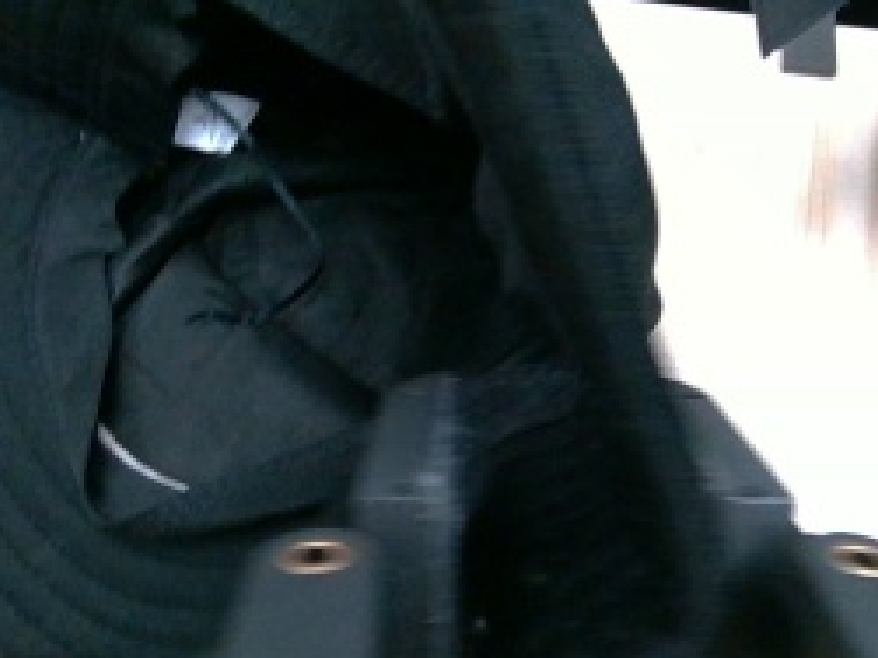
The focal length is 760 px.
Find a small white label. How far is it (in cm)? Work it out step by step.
Pixel: (211, 124)
Opposite edges: (181, 113), (245, 130)
Size in pixels = sqrt((245 - 181)^2 + (130 - 113)^2) = 66 px
True size: about 2.3 cm
Distance = focal length * true size / size in pixels = 760 * 2.3 / 66 = 26.5 cm
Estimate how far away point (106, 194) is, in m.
0.25
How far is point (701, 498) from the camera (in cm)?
7.5
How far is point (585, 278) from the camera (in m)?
0.08
